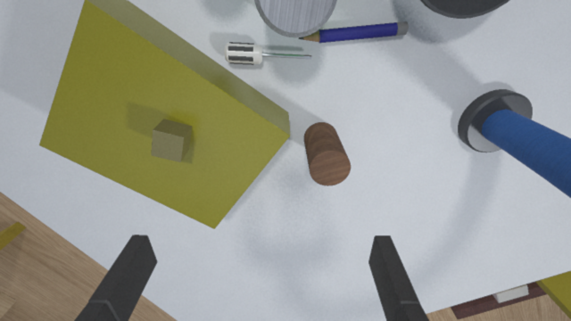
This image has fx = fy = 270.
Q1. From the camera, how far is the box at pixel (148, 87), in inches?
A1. 10.9 in.

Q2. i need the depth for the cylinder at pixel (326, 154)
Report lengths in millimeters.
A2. 311 mm.

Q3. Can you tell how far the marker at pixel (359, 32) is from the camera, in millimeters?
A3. 314 mm.

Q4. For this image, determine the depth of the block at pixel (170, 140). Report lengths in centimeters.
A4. 27.4 cm.

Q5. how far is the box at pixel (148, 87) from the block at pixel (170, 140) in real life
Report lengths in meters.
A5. 0.060 m.

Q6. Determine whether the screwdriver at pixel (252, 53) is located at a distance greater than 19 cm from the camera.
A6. Yes.

